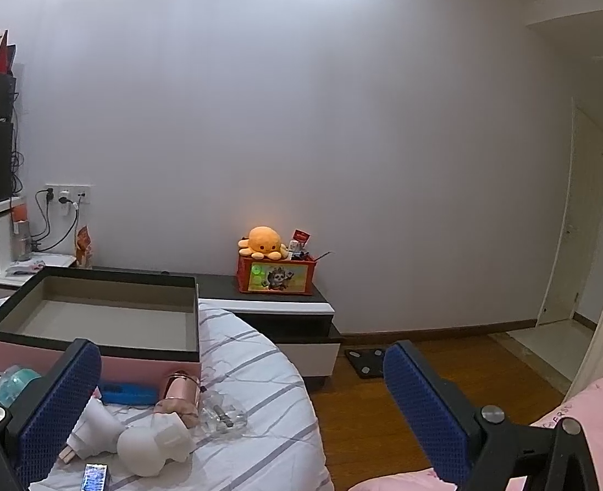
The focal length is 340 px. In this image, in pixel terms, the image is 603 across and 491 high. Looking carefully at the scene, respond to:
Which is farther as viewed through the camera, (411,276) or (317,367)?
(411,276)

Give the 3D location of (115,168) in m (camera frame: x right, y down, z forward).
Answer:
(-0.819, -0.351, 1.327)

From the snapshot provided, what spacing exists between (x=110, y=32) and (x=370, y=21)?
4.279 feet

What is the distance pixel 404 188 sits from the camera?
1.782 metres

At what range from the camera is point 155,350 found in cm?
32.5

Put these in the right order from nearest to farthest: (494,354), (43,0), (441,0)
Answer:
(43,0)
(441,0)
(494,354)

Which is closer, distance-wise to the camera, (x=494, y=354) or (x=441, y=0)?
(x=441, y=0)

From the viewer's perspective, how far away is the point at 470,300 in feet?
7.113

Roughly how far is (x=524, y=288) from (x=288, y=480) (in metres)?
2.823

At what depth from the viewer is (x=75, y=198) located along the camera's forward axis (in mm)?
1293

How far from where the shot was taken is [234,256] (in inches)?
62.81

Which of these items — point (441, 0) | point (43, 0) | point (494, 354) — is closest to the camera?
point (43, 0)

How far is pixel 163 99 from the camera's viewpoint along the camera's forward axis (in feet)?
4.320

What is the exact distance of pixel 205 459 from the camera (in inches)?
10.11

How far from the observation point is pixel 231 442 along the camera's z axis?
286 mm

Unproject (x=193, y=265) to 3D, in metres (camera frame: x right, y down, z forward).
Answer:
(-0.507, 0.093, 1.547)

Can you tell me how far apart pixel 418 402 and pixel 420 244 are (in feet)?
6.342

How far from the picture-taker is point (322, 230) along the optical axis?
1.699m

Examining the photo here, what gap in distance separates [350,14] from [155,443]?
187.5 centimetres

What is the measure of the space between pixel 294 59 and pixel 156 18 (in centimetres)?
68.4

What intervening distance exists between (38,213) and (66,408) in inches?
65.49

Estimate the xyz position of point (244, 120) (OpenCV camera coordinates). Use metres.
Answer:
(-0.245, -0.568, 1.451)

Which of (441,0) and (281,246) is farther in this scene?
(441,0)
